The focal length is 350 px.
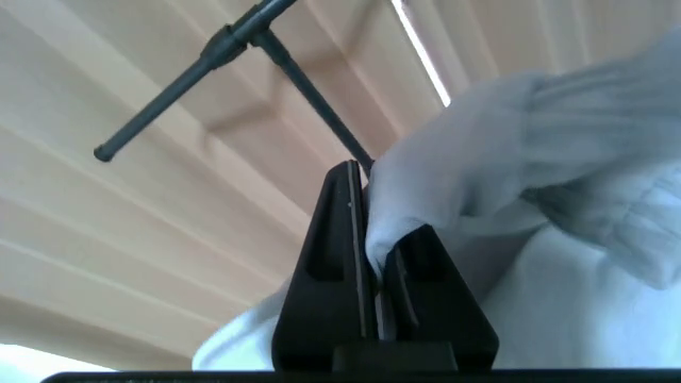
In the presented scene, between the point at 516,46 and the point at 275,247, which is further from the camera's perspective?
the point at 275,247

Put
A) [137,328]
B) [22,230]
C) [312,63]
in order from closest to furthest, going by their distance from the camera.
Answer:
[312,63], [22,230], [137,328]

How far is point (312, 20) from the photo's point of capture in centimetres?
56.4

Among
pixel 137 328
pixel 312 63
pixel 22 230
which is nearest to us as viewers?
pixel 312 63

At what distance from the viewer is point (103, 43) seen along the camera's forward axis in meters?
0.510

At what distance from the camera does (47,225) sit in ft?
2.503

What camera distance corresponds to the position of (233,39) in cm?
37.8

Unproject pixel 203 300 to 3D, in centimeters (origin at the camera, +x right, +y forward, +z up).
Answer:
(-40.3, 104.3, -32.4)

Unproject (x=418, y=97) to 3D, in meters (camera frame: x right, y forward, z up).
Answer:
(0.148, 0.643, 0.175)

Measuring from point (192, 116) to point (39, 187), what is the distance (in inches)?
15.19

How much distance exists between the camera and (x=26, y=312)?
2.775ft

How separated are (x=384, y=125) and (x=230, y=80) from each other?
315 mm

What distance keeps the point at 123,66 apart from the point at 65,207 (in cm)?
39.3

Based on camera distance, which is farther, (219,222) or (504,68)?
(219,222)

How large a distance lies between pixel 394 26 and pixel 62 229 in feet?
2.680

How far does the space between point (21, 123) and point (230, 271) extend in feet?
1.848

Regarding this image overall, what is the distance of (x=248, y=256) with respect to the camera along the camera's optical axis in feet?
3.106

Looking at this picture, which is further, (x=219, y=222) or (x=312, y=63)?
(x=219, y=222)

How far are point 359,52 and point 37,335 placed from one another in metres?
1.034

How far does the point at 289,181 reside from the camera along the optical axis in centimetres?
75.6

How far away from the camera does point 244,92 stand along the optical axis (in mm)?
625

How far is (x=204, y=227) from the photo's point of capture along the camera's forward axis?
84.2cm

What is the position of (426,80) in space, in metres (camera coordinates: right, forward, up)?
(0.154, 0.612, 0.197)
